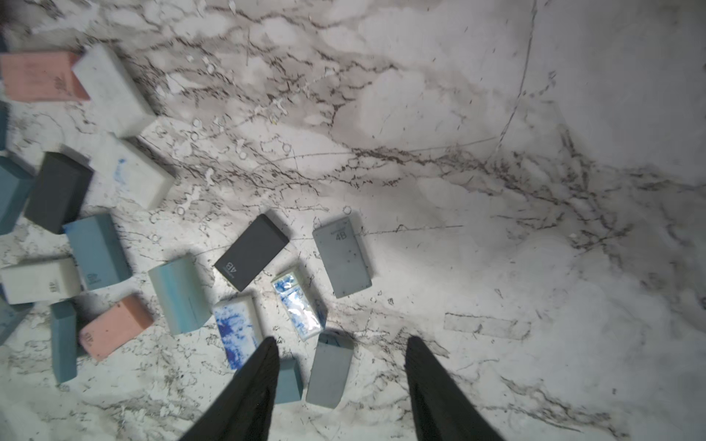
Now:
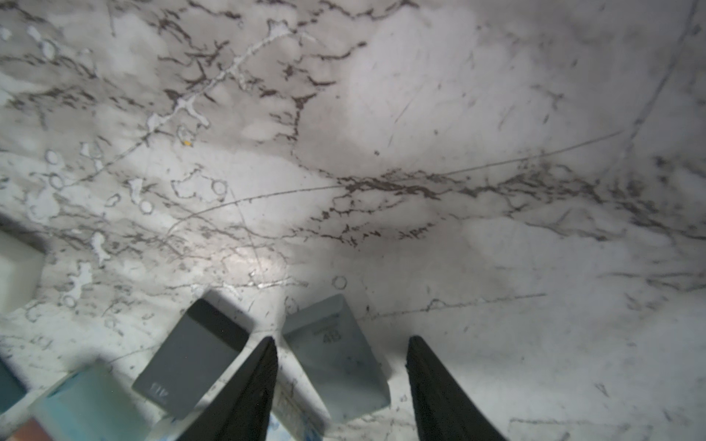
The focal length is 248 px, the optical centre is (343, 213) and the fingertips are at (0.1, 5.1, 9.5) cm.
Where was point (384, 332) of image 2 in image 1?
[371, 245]
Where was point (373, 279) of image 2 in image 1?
[366, 209]
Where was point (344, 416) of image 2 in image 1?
[343, 292]
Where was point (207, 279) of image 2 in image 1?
[270, 202]
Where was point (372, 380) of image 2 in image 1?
[362, 266]
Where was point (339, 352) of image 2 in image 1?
[344, 247]
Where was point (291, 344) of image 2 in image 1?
[317, 240]
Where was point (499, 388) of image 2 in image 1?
[438, 288]
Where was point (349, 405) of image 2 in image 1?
[346, 283]
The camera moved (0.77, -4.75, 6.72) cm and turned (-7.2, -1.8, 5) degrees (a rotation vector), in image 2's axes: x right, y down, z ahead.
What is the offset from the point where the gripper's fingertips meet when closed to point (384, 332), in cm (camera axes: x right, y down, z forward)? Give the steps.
Match in image 1: (371, 245)
Lens distortion: small
With the camera's turn undone = (371, 245) rotated by (7.2, 1.8, -5) degrees = (380, 211)
Disparity in y = 211 − 332 = -121 px
Pixels from centre = 211 − 213 = -2 px
Depth = (focal length × move down − pixels from centre × move ahead) / disparity = (248 × (-4.75) − (-2) × 6.72) / (-121) = (-1178 − (-13.44)) / (-121) = -1164.56 / (-121) = 9.6 cm
Right of the camera ≈ 1.6 cm
Down from the camera ≈ 4.3 cm
Offset = (right, down, depth) − fingertips = (1.6, 4.3, 9.6) − (0.1, 5.1, 9.5) = (1.5, -0.8, 0.1) cm
Between the fingers? yes
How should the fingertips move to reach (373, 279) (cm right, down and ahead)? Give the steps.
Match in image 1: (366, 209)
Lens distortion: small
With the camera's turn undone = (366, 209) rotated by (7.2, 1.8, -5) degrees = (372, 175)
Disparity in y = 175 − 279 = -104 px
Pixels from centre = 175 − 213 = -38 px
Depth = (focal length × move down − pixels from centre × move ahead) / disparity = (248 × (-4.75) − (-38) × 6.72) / (-104) = (-1178 − (-255.36)) / (-104) = -922.64 / (-104) = 8.9 cm
Right of the camera ≈ 1.0 cm
Down from the camera ≈ 2.2 cm
Offset = (right, down, depth) − fingertips = (1.0, 2.2, 8.9) − (0.1, 5.1, 9.5) = (0.9, -2.9, -0.6) cm
Between the fingers? no
